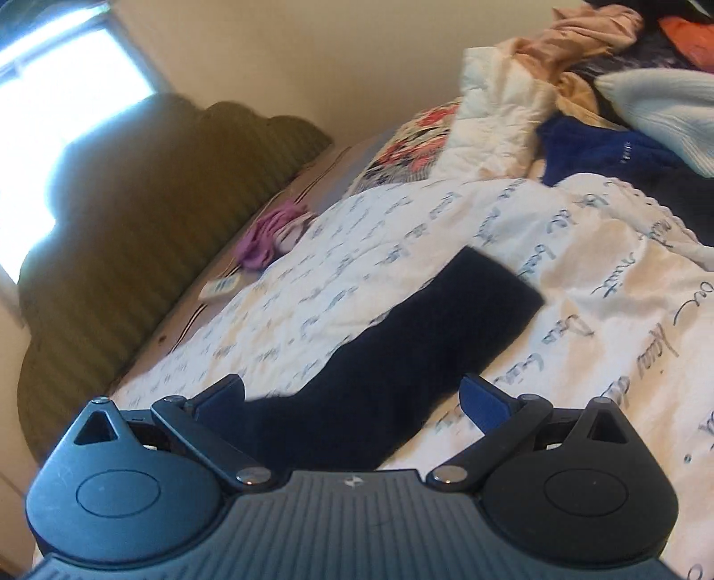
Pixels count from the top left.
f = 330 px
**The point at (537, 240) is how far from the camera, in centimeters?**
around 22.4 cm

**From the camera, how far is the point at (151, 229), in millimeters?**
around 1038 mm

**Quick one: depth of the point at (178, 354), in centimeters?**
around 56.4 cm

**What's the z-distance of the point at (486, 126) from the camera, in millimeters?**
around 392 mm

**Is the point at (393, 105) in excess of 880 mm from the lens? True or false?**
true

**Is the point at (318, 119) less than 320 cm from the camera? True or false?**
true

